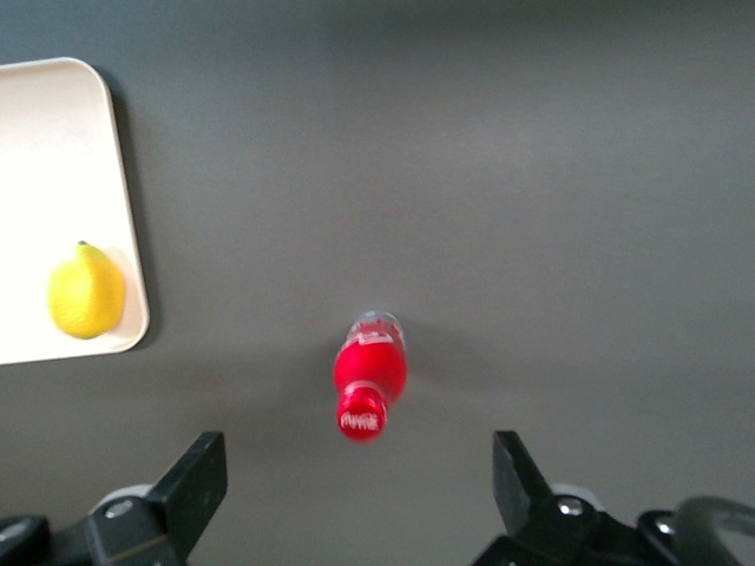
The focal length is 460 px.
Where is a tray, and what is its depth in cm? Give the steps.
Position in the image: (64, 193)
Endpoints: (74, 59), (74, 356)
Span in the image = 356 - 59 = 297 px
Actual span ≈ 26.7 cm
Depth = focal length × actual span / span in the image = 460 × 26.7 / 297 = 41.4 cm
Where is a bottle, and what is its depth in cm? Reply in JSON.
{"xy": [371, 360], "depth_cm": 28.0}
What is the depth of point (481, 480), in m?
0.425
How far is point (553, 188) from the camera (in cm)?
39.5
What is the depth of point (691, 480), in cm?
41.9
